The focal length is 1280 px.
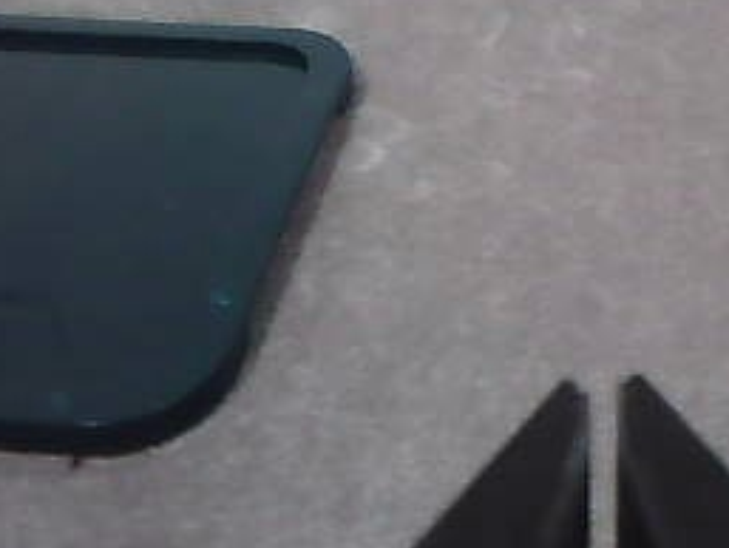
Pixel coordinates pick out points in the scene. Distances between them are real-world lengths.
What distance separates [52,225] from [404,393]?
0.107 metres

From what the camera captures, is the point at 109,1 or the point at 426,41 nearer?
the point at 426,41

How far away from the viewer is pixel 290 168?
347 millimetres

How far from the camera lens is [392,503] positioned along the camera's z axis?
0.872ft

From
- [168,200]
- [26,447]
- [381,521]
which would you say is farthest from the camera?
[168,200]

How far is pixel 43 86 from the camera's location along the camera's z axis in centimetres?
39.1

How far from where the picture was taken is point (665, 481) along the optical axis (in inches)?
3.90

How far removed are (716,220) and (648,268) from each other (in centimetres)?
2.8

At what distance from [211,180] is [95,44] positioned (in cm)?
8.5

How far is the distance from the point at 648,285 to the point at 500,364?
4.4cm

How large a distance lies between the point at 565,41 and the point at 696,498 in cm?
31.9

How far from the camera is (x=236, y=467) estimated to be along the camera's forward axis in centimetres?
27.7

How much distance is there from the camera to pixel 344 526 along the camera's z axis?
10.34 inches

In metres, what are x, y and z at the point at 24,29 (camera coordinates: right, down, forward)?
(-0.103, -0.076, 0.413)

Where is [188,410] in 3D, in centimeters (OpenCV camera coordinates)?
(-3.6, 2.8, 28.6)

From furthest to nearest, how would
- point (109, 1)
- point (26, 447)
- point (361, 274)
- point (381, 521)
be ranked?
1. point (109, 1)
2. point (361, 274)
3. point (26, 447)
4. point (381, 521)

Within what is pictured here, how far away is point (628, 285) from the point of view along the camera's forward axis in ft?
1.012

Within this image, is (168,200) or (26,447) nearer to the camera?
(26,447)

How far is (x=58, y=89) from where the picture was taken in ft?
1.277

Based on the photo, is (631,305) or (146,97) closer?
(631,305)

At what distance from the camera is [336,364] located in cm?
29.7

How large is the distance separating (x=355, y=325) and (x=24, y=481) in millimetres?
75

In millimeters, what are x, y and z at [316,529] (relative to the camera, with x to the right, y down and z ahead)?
(-9, 49, 263)
